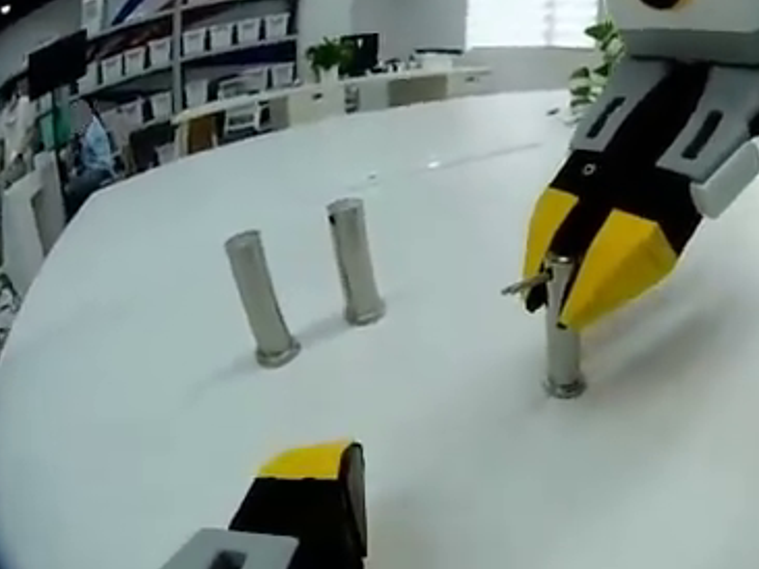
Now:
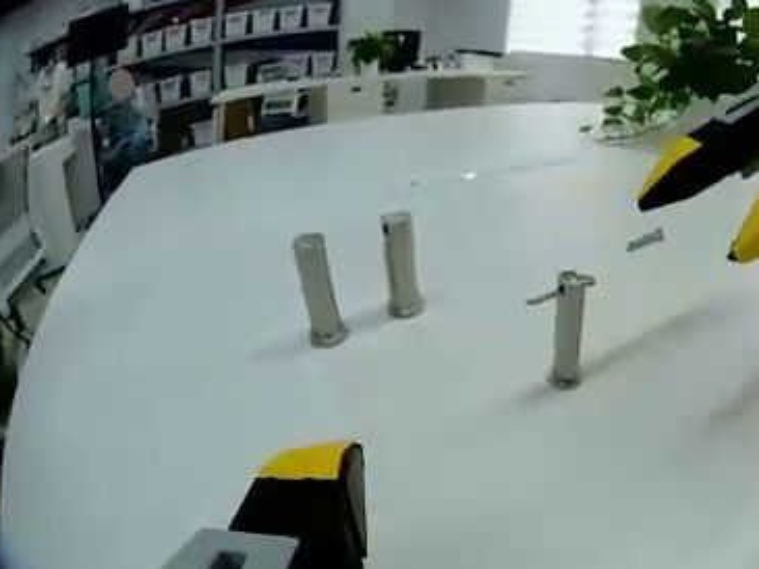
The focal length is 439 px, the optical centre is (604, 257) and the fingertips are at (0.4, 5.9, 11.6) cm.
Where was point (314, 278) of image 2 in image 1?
[254, 286]
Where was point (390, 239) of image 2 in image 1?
[340, 236]
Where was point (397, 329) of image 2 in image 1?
[355, 337]
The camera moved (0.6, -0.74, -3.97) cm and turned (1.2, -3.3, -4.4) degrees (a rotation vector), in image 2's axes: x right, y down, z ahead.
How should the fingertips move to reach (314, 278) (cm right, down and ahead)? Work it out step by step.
Same point in image 1: (254, 286)
Lens distortion: too large to triangulate
Estimated depth: about 20.4 cm
Right of the camera: about -16.0 cm
Down from the camera: about 1.1 cm
Offset = (right, down, depth) - fingertips = (-16.0, 1.1, 20.4) - (0.4, 5.9, 11.6) = (-16.4, -4.8, 8.8) cm
Between the fingers? no
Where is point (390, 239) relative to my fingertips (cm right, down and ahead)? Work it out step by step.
Same point in image 1: (340, 236)
Lens distortion: too large to triangulate
Estimated depth: about 23.6 cm
Right of the camera: about -12.5 cm
Down from the camera: about -1.0 cm
Offset = (right, down, depth) - fingertips = (-12.5, -1.0, 23.6) - (0.4, 5.9, 11.6) = (-12.9, -6.9, 12.0) cm
Between the fingers? no
